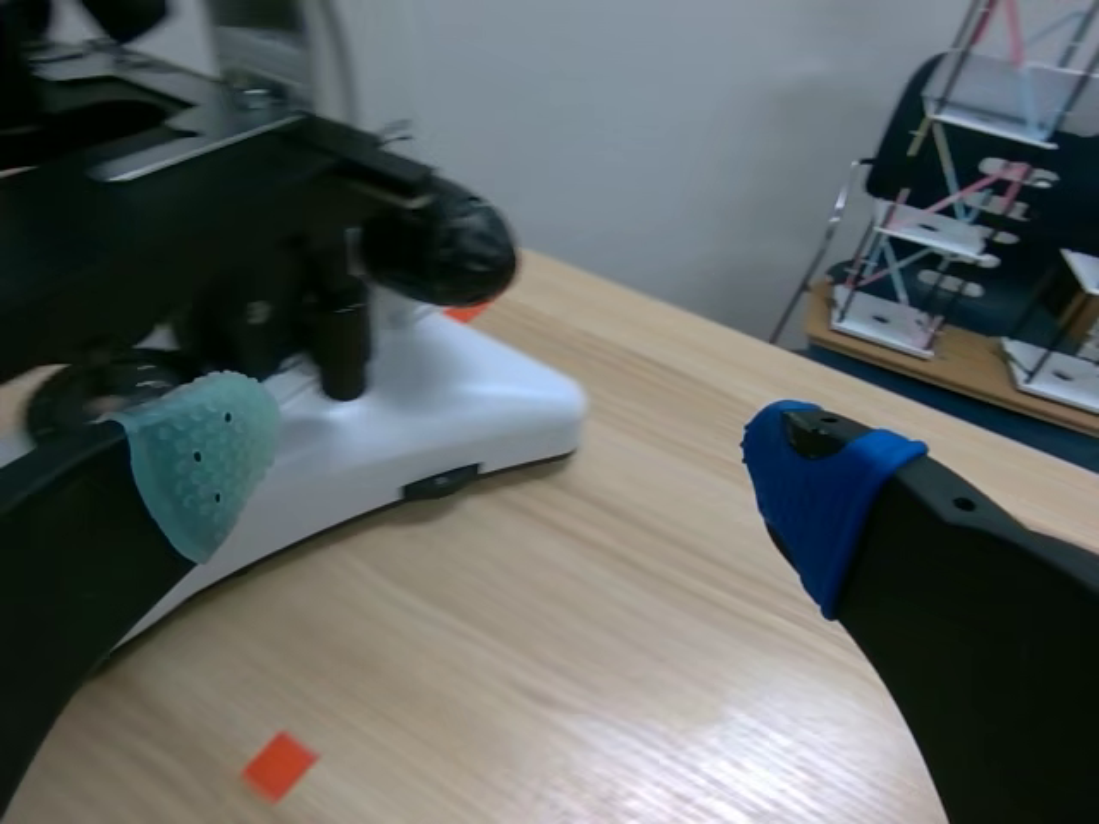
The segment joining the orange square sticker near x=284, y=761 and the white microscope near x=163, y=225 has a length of 20 centimetres.
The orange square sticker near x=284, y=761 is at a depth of 25 centimetres.
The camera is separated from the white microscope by 17 centimetres.
